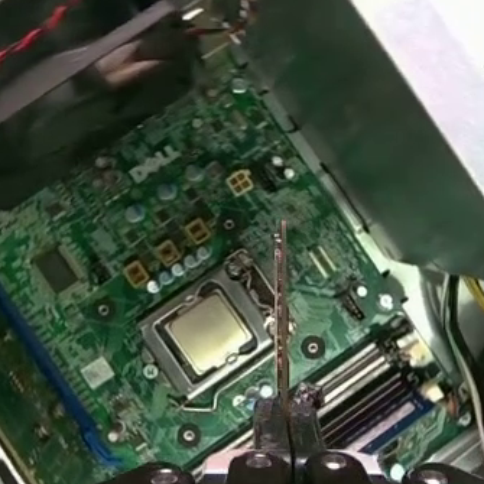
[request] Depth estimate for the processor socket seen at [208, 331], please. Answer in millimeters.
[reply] 280 mm
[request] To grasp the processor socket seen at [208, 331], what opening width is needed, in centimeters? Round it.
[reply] 6 cm
